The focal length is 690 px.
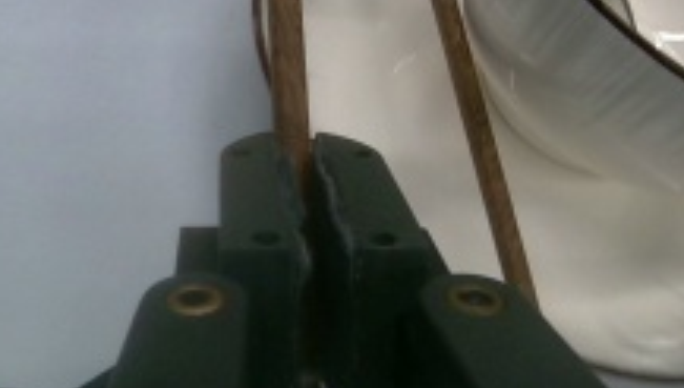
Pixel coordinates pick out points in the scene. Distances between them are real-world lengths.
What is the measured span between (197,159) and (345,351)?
0.373ft

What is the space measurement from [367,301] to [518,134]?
147mm

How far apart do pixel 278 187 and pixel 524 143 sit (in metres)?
0.145

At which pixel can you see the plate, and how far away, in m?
(663, 276), 0.212 m

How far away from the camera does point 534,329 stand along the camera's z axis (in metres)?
0.070

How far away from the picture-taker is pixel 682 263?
0.215 meters

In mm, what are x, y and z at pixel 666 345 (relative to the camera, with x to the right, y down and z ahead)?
(79, 37, 188)

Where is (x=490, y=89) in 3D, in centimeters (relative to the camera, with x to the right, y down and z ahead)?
(4.1, -3.0, 20.3)

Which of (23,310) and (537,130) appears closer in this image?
(23,310)

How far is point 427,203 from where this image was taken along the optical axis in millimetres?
195

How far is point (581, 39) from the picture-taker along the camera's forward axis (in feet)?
0.526

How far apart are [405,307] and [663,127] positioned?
0.363 feet

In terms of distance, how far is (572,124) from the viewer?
0.179 meters

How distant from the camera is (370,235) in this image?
80 mm

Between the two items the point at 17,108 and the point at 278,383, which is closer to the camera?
the point at 278,383

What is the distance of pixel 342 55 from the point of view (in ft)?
0.692

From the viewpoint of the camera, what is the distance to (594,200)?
8.67 inches

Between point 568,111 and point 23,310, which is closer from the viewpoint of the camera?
point 23,310
